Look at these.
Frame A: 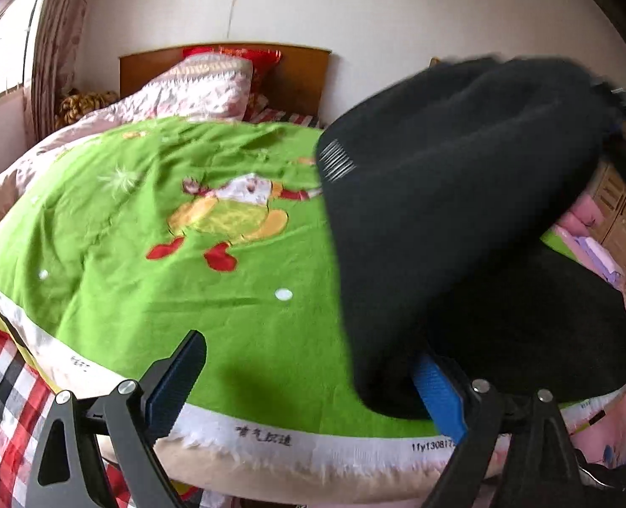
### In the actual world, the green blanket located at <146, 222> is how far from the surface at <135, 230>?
My estimate is 1.3 cm.

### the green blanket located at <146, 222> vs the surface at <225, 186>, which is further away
It would be the surface at <225, 186>.

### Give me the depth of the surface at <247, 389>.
Its depth is about 10.9 cm.

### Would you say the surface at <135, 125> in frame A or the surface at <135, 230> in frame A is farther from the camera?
The surface at <135, 125> in frame A is the more distant one.

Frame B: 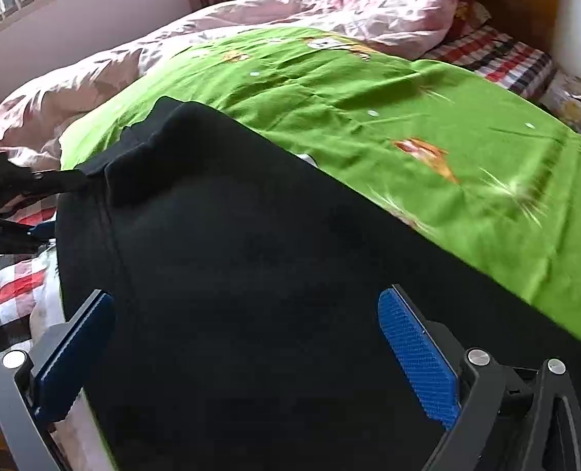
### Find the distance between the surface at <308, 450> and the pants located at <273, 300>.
Straight line: 8.4 cm.

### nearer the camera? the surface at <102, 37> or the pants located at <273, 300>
The nearer one is the pants located at <273, 300>.

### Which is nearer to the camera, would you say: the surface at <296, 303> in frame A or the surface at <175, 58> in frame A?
The surface at <296, 303> in frame A is nearer.

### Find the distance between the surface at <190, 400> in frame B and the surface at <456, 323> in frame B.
Just about 14.3 cm.

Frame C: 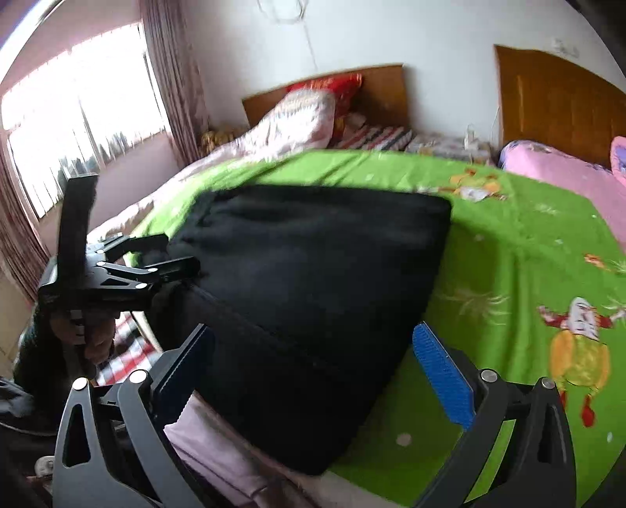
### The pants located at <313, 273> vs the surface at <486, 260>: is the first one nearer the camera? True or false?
true

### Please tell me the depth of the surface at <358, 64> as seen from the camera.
Close to 121.5 cm.

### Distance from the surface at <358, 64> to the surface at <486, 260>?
Estimated: 166.2 cm.

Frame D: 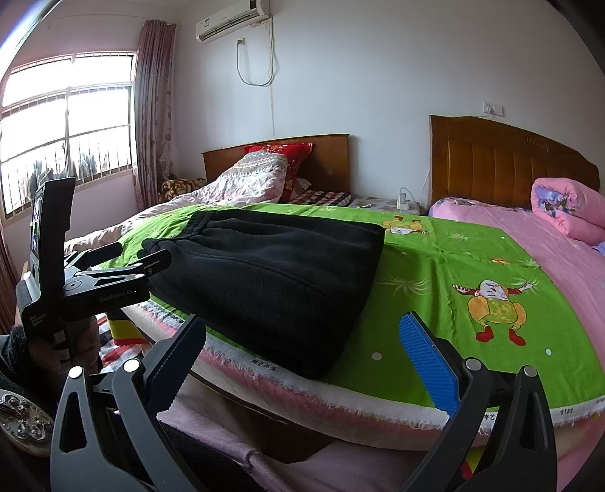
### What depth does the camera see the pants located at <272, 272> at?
It's about 20.3 cm away.

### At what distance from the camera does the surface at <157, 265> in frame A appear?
Depth: 15.9 cm.

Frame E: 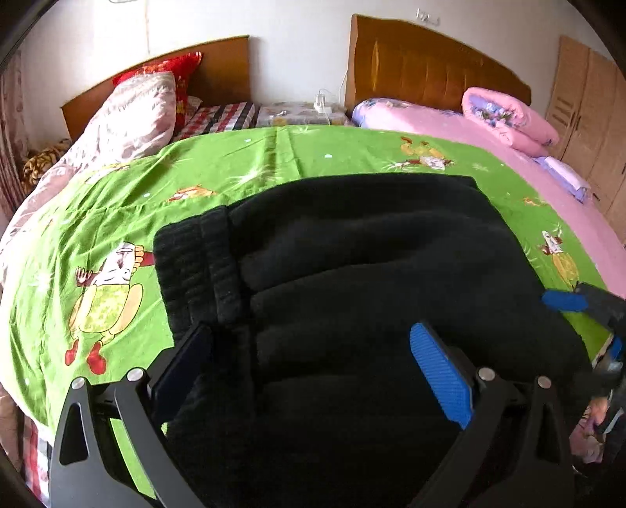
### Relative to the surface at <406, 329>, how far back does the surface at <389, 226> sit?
I'd say 3.6 cm.

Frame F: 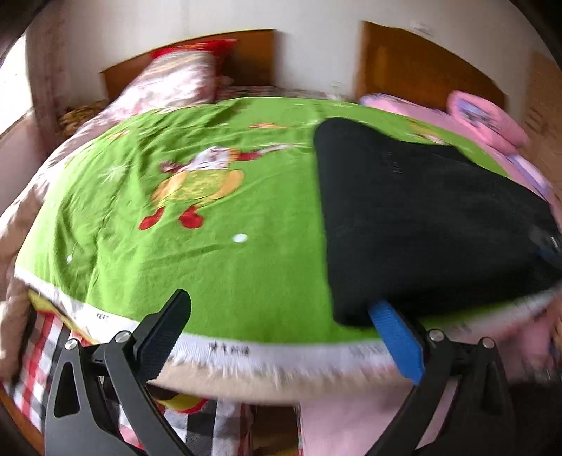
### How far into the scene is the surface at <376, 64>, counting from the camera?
Close to 105.7 cm.

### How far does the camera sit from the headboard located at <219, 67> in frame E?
It's 101.2 cm away.

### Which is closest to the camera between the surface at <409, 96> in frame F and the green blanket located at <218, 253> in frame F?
the green blanket located at <218, 253> in frame F

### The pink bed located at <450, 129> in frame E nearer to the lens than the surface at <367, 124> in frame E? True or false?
true

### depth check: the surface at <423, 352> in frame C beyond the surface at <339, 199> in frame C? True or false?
false

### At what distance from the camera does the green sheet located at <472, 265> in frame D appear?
The camera is 31.9 cm from the green sheet located at <472, 265> in frame D.

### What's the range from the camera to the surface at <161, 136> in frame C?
I'd say 175.9 cm.

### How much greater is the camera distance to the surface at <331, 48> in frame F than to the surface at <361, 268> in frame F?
Looks like 99.0 cm.

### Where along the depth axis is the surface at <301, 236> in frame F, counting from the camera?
17.3 cm, roughly.

